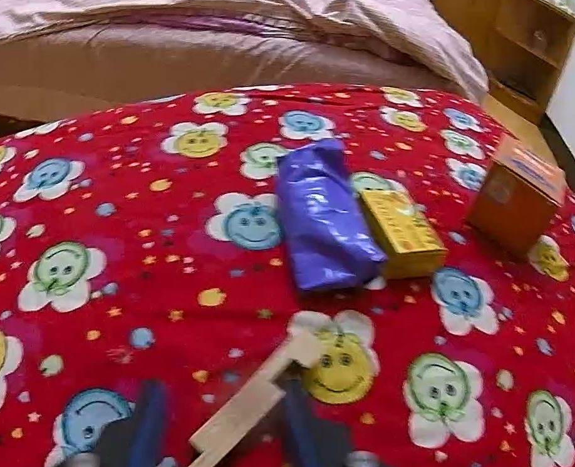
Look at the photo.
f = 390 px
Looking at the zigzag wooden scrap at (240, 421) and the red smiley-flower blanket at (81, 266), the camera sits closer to the zigzag wooden scrap.
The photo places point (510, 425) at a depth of twelve centimetres.
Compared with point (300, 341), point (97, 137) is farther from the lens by nine centimetres.
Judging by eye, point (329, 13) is seventy-one centimetres from the camera.
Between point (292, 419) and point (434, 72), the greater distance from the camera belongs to point (434, 72).
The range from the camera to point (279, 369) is twelve centimetres.
